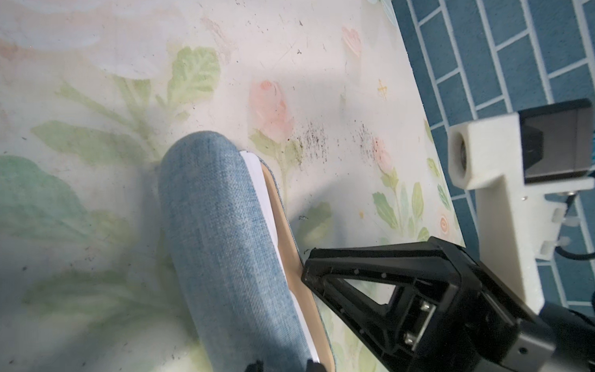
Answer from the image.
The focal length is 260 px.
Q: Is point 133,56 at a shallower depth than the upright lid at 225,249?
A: Nope.
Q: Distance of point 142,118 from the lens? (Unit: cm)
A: 15 cm.
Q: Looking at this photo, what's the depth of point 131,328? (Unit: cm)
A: 12 cm.
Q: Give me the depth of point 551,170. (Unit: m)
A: 0.12 m.
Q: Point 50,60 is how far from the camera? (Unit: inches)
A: 5 in.
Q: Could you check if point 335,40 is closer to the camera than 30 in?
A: Yep.
